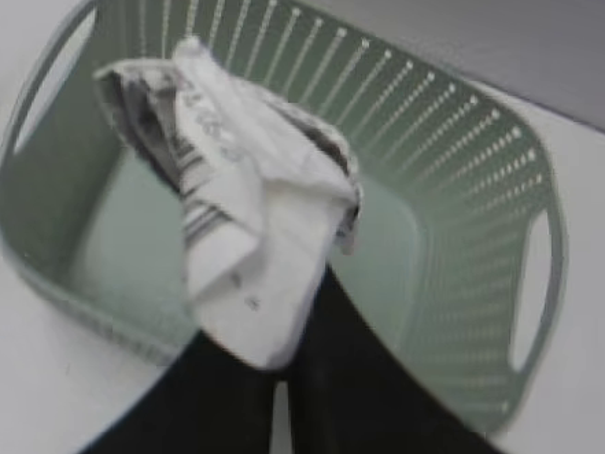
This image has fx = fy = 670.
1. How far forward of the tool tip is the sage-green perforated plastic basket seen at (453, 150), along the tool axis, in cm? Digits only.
19.6
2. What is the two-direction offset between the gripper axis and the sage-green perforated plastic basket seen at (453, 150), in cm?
8.5 right, 5.4 down
